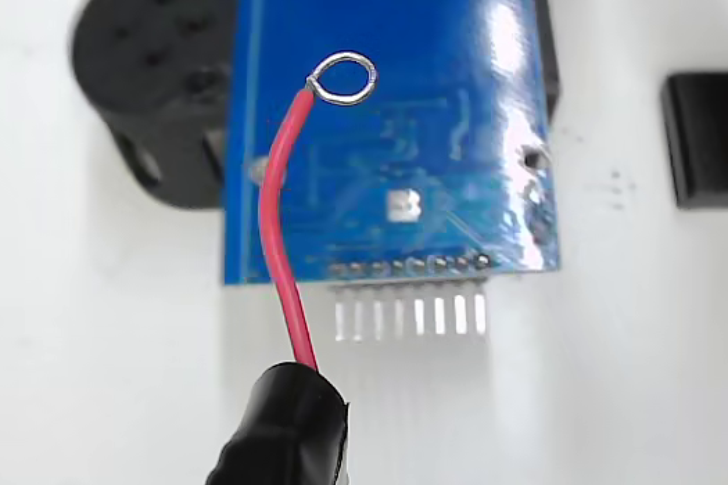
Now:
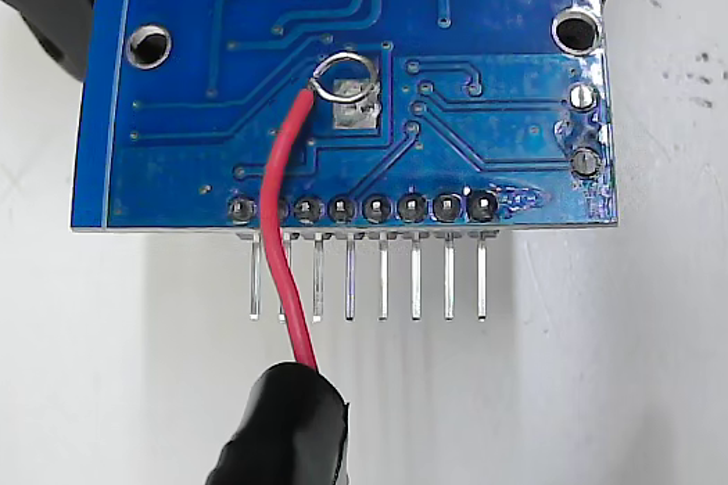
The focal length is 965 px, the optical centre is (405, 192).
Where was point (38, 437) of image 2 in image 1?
[147, 459]
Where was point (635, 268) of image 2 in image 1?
[573, 320]
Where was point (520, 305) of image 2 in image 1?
[495, 348]
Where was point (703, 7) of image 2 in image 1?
[615, 140]
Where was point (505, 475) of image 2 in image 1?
[492, 464]
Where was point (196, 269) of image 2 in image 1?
[267, 333]
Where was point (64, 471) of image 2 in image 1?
[169, 483]
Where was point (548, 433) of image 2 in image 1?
[520, 433]
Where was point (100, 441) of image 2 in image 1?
[198, 458]
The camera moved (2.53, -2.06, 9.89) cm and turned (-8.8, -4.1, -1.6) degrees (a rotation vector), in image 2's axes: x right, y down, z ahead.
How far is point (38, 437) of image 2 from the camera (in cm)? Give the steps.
In image 1: (147, 459)
Lens distortion: too large to triangulate
Estimated depth ≈ 21.4 cm
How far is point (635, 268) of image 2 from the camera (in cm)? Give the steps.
In image 1: (573, 320)
Lens distortion: too large to triangulate
Estimated depth ≈ 21.3 cm
